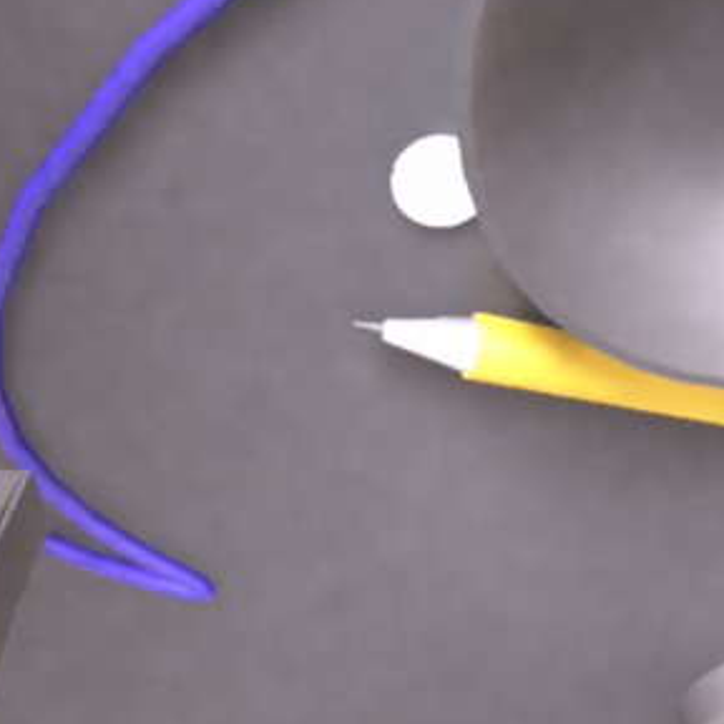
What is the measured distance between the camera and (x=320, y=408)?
258 mm

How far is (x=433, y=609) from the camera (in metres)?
0.324

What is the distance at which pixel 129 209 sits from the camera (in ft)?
0.708

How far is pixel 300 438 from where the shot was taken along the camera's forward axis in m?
0.268

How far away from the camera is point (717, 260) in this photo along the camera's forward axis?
0.194 meters

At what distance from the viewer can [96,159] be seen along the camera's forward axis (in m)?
0.207

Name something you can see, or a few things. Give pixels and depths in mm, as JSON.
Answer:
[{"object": "marker", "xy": [614, 383], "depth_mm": 222}, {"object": "coin", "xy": [431, 182], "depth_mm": 203}]

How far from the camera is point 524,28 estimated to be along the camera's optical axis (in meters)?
0.158

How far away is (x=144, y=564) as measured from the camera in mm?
303

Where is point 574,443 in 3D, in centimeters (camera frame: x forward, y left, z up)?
(26.2, -6.6, -2.5)

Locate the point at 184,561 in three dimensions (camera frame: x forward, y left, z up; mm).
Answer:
(313, 64, -72)
